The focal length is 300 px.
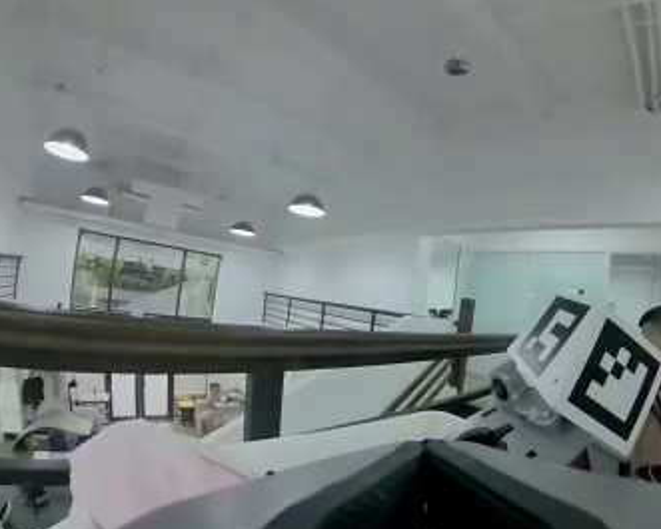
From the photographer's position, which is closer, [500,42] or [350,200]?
[500,42]

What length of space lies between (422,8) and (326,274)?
4.58 meters

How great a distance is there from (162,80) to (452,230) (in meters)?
4.38

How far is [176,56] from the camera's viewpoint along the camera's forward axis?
10.894 feet

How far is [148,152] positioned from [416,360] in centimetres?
662.9

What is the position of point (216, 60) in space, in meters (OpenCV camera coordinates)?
(-1.475, -2.434, 3.372)

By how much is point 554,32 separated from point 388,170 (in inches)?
121.13

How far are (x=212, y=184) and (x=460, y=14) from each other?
5.83m

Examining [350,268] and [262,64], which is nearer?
[262,64]

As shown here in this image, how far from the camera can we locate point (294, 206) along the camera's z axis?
4333mm

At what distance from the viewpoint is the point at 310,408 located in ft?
7.63

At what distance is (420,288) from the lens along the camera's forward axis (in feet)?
14.36

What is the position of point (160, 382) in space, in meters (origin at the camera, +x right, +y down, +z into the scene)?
(-4.337, 2.805, 7.114)

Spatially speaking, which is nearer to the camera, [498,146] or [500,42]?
[500,42]

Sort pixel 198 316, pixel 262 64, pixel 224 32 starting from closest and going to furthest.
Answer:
1. pixel 224 32
2. pixel 262 64
3. pixel 198 316

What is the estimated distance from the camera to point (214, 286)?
23.845 ft

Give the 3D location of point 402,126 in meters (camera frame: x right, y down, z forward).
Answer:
(0.952, -1.997, 4.067)

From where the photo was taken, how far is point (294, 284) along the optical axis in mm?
6613

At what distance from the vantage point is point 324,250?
6.07 metres

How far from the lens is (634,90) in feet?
6.14

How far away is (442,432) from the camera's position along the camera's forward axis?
1.020ft

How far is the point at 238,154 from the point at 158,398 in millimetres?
6021

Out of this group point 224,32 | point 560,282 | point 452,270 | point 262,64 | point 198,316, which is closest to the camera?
point 224,32
